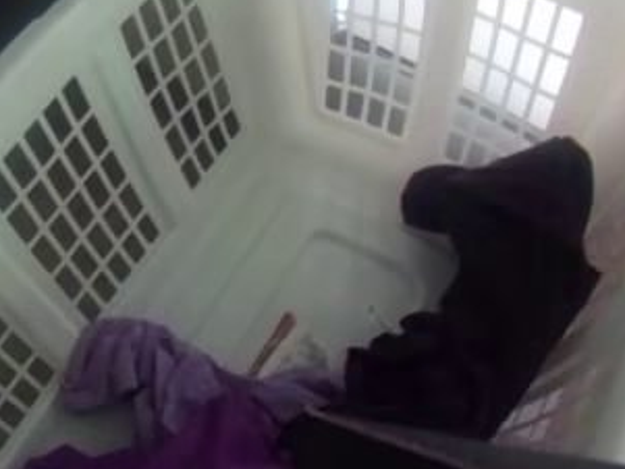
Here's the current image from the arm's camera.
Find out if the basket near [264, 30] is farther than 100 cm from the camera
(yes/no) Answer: no
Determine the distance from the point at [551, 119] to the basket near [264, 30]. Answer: about 25.2 cm
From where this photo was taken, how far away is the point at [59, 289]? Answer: about 51.2 cm
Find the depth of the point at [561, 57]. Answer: about 49.5 cm
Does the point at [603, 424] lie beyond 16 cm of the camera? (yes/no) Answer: yes
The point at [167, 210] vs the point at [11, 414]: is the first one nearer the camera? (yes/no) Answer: no
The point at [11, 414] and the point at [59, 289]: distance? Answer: about 10.6 cm
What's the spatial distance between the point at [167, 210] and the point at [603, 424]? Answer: about 41.0 cm
